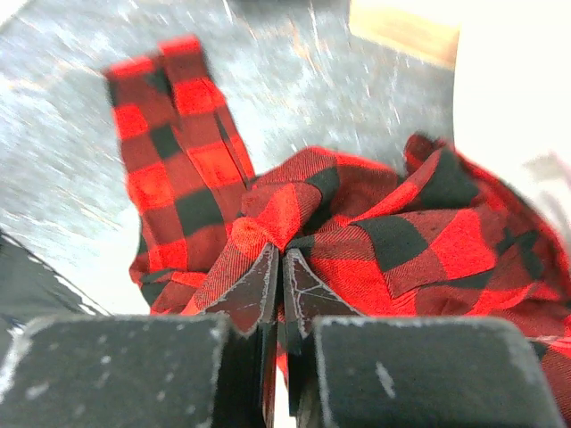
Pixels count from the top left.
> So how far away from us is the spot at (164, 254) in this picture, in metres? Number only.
0.299
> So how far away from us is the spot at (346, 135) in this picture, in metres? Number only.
0.303
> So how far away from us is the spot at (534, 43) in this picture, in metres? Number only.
0.210
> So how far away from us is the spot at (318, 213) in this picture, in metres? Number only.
0.166
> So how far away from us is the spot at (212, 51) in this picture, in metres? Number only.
0.324
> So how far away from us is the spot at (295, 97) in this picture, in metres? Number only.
0.311
